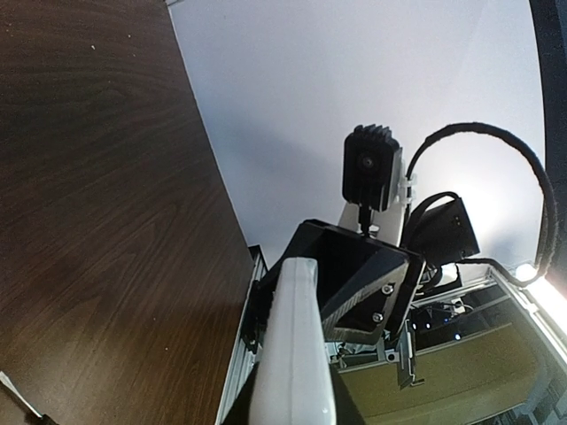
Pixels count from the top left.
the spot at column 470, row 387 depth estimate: 215 centimeters
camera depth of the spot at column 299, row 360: 6 centimeters
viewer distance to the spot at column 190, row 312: 41 centimeters
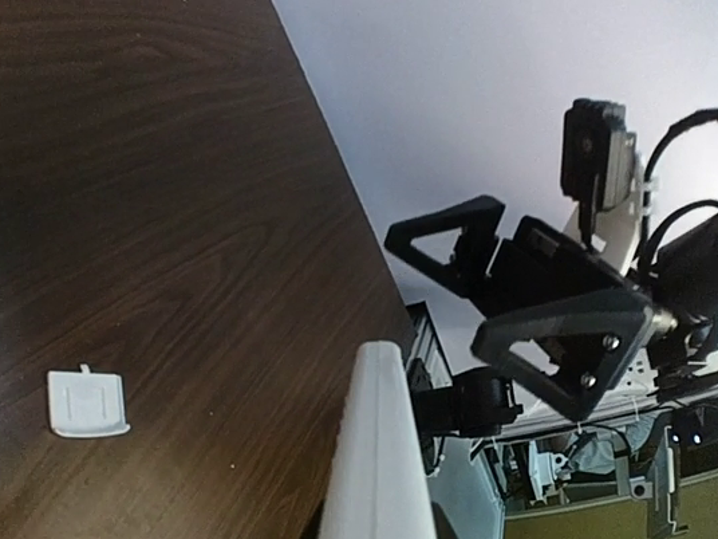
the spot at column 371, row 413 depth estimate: 9 centimeters
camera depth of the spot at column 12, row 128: 21 centimeters
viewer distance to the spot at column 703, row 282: 21 centimeters
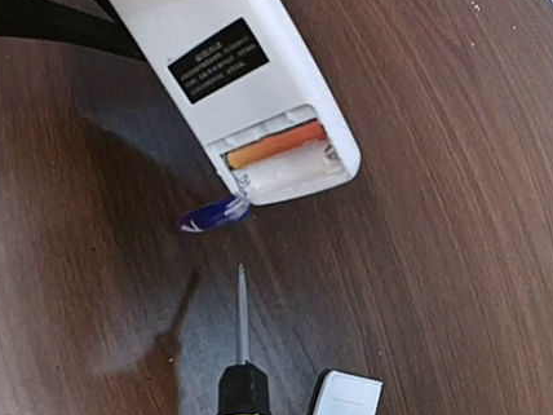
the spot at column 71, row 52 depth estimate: 21 centimeters
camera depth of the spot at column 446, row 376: 23 centimeters
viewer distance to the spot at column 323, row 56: 26 centimeters
